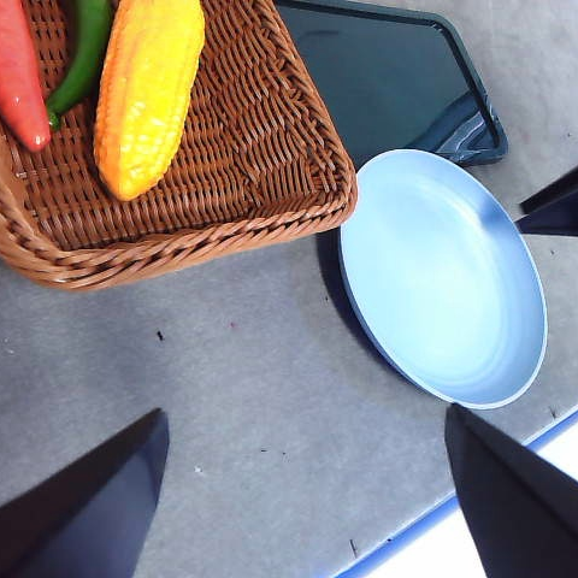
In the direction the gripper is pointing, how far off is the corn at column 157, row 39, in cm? 20.9 cm
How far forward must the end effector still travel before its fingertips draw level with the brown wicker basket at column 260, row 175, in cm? 24.0 cm
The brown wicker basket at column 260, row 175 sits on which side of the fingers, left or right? Left
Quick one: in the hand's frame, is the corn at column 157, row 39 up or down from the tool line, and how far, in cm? 9.3 cm up
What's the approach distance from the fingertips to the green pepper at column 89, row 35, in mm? 220 mm
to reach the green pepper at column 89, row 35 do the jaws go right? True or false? False
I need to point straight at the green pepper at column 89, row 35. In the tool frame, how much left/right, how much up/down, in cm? 11.9 cm to the left, then 9.6 cm up
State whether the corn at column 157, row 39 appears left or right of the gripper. Left
